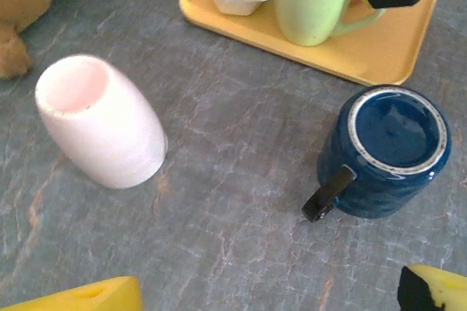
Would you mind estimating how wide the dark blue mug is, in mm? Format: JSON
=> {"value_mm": 78}
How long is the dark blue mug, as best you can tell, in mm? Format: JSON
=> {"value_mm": 111}
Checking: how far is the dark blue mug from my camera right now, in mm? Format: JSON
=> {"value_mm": 244}
